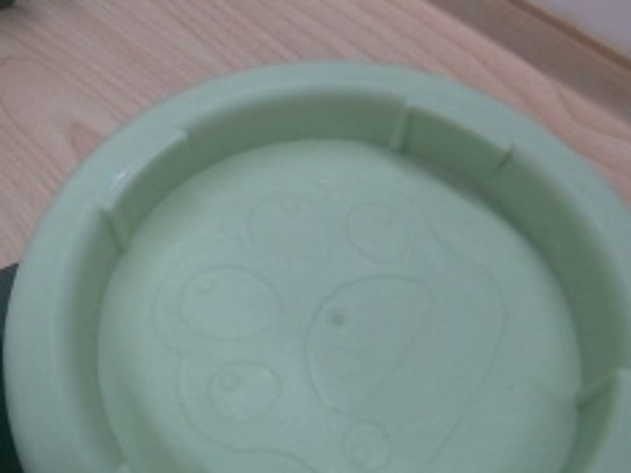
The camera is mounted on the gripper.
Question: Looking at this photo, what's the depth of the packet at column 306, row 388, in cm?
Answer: There isn't a packet in this view.

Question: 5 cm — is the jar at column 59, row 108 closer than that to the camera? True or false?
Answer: I can't tell, because I don't see any jar.

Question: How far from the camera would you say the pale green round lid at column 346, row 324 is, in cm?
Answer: Roughly 7.2 cm

